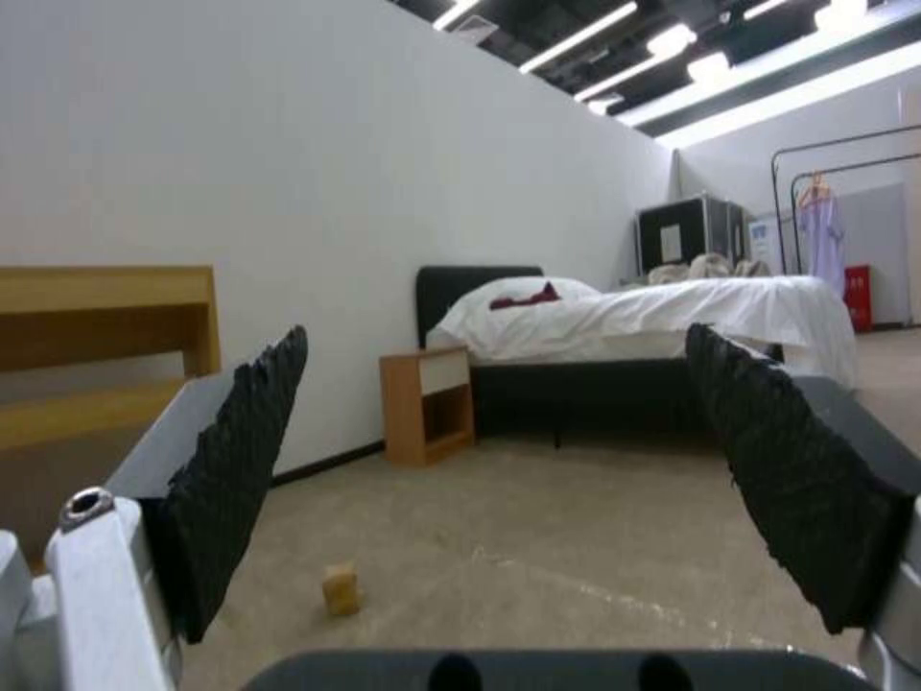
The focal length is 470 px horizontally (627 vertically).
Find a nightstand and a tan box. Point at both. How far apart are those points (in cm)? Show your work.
Nightstand: pixel (428, 403), depth ~ 248.8 cm
Tan box: pixel (341, 588), depth ~ 116.8 cm
Difference in the image plane ~ 26.1 cm
Depth difference = 248.8 - 116.8 = 132.0 cm
Distance = sqrt(difference in the image plane**2 + depth difference**2) = sqrt(26.1**2 + 132.0**2) = 134.6 cm
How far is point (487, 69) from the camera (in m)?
3.70
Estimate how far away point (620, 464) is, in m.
1.98
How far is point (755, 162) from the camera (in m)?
5.66
